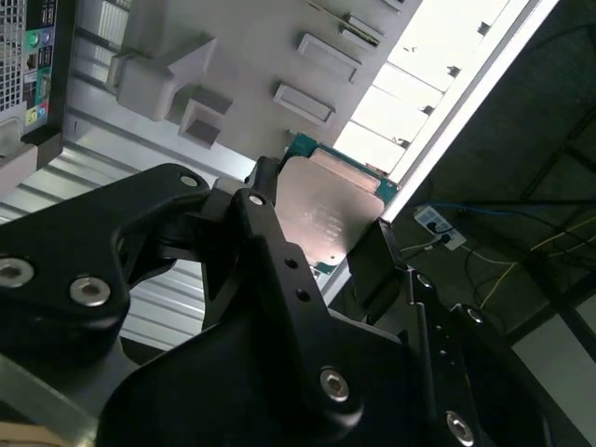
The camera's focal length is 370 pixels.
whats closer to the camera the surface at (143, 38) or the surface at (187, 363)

the surface at (187, 363)

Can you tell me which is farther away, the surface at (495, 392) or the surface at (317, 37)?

the surface at (317, 37)

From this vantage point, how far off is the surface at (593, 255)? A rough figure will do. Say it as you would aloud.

one hundred forty-three centimetres

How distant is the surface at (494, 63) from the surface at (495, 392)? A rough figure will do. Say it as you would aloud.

thirty-three centimetres

